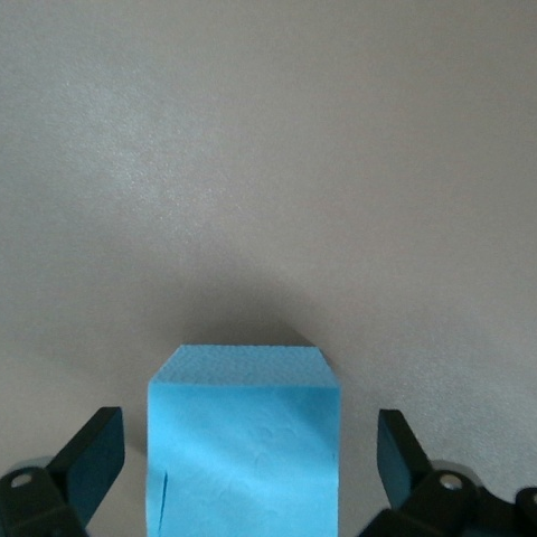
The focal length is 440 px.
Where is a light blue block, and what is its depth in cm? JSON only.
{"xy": [243, 418], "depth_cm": 13.1}
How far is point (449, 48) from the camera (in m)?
0.187
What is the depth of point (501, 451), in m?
0.198
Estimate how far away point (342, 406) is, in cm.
19.3
